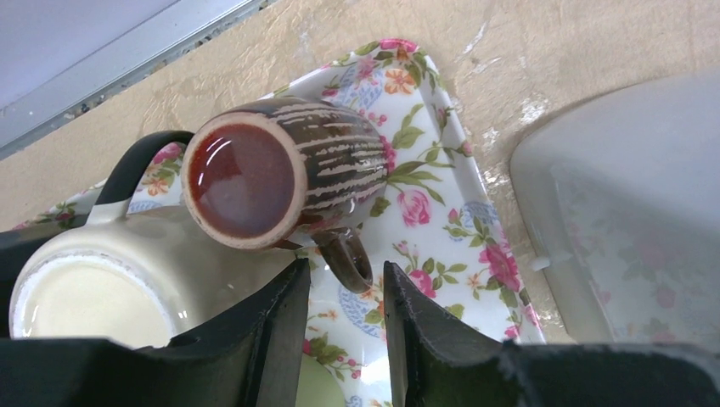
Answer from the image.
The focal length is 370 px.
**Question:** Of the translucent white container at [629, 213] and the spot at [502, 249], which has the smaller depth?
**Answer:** The translucent white container at [629, 213]

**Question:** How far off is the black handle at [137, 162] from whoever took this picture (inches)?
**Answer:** About 5.8 in

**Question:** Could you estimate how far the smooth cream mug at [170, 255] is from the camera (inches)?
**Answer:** About 4.9 in

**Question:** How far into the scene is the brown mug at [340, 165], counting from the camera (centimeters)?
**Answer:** About 11.6 cm

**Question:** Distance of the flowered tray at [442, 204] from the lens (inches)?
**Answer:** About 7.2 in

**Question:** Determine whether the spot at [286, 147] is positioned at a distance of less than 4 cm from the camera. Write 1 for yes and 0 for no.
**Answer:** 0

